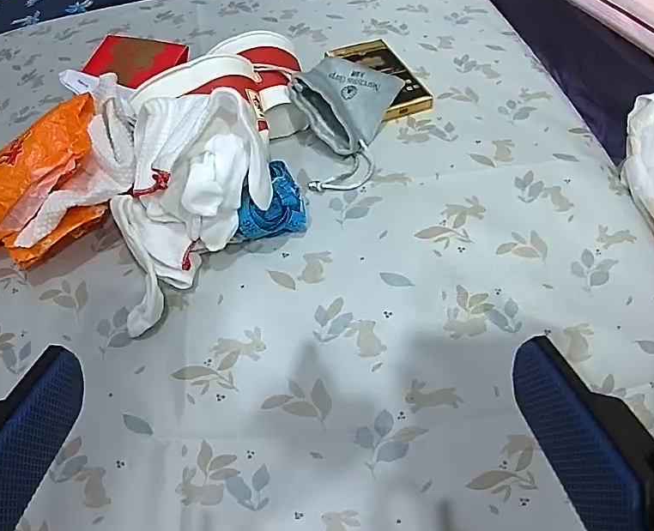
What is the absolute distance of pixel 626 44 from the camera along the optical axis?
1.859ft

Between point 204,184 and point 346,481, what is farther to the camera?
point 204,184

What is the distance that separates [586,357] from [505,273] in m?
0.072

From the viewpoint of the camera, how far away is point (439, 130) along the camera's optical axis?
380 millimetres

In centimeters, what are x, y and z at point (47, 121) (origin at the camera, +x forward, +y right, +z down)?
(31.0, -18.8, -9.3)

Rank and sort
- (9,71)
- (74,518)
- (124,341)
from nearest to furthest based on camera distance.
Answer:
(74,518), (124,341), (9,71)

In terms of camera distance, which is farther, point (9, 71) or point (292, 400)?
point (9, 71)

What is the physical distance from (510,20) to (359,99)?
539mm

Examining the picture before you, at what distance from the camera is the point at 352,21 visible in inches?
18.95

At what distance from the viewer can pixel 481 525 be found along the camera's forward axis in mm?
223

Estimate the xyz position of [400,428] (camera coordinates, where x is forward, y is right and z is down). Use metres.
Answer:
(0.255, 0.037, 0.082)

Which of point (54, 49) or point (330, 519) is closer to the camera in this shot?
point (330, 519)

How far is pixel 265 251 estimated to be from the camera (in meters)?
0.322

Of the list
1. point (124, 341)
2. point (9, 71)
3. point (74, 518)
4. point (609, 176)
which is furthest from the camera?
point (9, 71)

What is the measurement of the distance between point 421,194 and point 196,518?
23.9 centimetres

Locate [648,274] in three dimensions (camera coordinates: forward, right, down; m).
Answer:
(0.295, 0.206, 0.012)

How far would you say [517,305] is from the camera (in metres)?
0.293

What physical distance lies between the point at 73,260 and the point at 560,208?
1.072 ft

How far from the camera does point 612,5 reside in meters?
0.465

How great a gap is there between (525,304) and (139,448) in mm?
226

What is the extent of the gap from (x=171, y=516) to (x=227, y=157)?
19.3 cm

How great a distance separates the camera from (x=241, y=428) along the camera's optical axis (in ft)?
0.843

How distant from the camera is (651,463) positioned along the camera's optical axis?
0.071m
